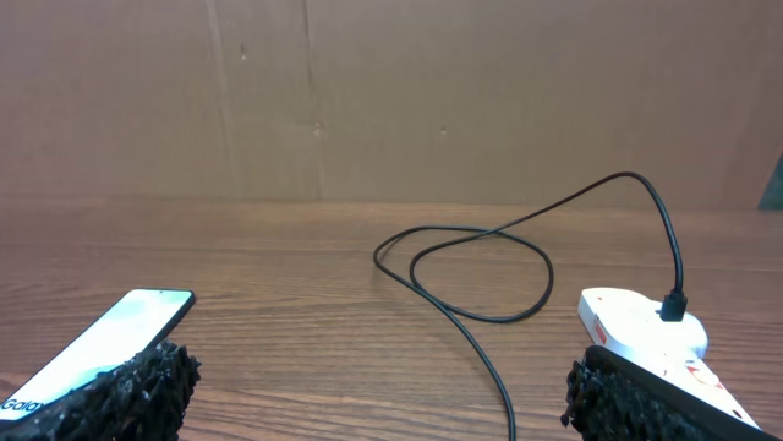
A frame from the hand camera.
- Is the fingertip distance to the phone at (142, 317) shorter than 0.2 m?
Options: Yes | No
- No
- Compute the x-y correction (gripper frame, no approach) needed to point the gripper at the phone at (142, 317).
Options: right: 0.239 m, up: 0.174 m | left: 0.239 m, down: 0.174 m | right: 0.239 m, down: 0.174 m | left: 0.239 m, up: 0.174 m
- left: 0.239 m, down: 0.174 m
